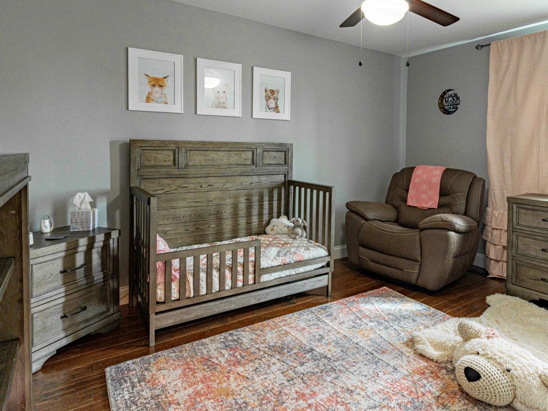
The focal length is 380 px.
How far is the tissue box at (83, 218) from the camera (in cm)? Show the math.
Edge pixels: (70, 220), (97, 220)
True size ~ 17.6 cm
Apparent size = 97 - 70 = 27 px
Depth = focal length * true size / apparent size = 380 * 17.6 / 27 = 247.7 cm
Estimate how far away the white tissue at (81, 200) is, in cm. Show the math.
Edge pixels: (70, 201), (93, 201)
True size ~ 15.2 cm
Apparent size = 93 - 70 = 23 px
Depth = focal length * true size / apparent size = 380 * 15.2 / 23 = 251.1 cm
